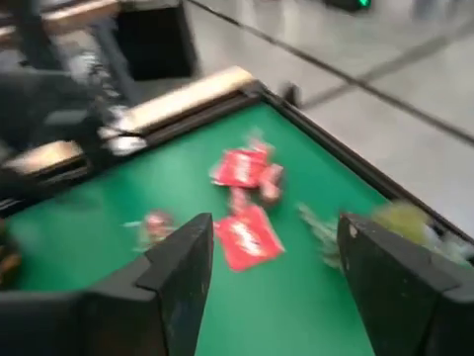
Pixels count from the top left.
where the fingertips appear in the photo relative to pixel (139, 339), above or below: above
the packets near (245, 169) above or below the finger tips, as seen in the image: above
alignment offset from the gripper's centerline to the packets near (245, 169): 0.008 meters left, 0.115 meters down
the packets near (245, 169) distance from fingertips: 0.409 meters
